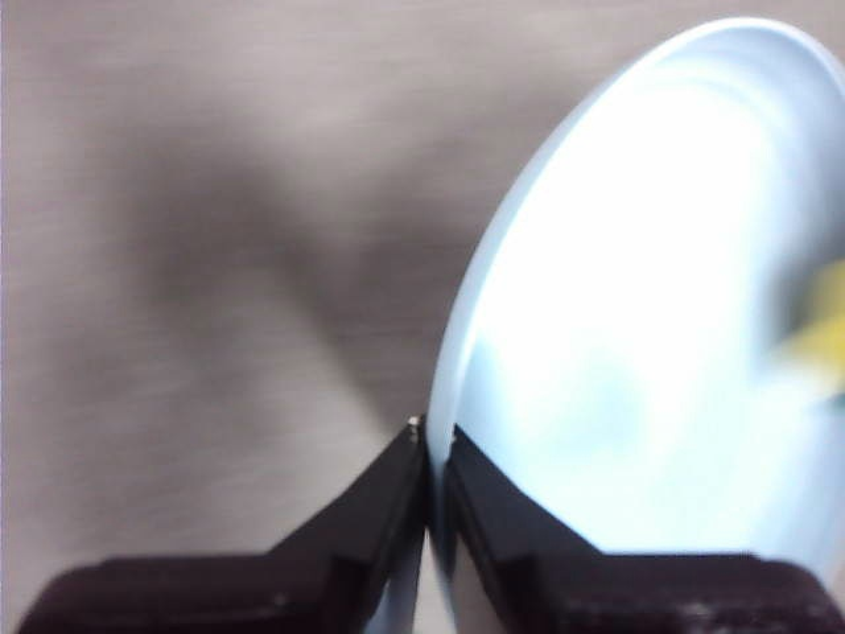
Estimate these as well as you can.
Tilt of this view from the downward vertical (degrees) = 14
